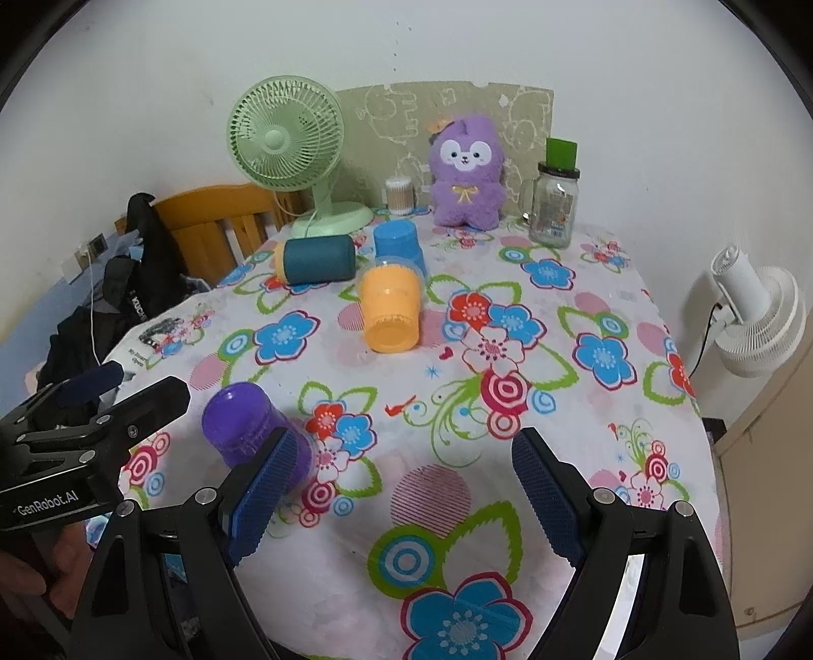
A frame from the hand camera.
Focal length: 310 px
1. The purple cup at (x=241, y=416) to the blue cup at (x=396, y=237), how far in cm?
Around 25.7 centimeters.
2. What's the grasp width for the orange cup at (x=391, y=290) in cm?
My estimate is 6.0 centimeters.
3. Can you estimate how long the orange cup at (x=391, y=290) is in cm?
I'd guess 9.7 centimeters.
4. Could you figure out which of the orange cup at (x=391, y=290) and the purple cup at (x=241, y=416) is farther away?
It would be the orange cup.
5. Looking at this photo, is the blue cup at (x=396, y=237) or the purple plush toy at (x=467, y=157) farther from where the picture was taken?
The purple plush toy sits farther back.
